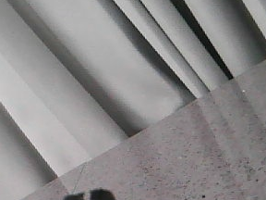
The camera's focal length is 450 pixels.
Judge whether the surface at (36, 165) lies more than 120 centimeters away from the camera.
nope
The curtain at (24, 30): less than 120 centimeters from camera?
yep
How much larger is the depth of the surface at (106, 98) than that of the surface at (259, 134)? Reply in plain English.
The distance from the camera to the surface at (106, 98) minus the distance to the surface at (259, 134) comes out to 26.0 centimeters.
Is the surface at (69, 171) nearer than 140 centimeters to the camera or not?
yep
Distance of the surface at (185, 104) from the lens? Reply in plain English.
The z-distance from the camera to the surface at (185, 104) is 68.3 centimeters.
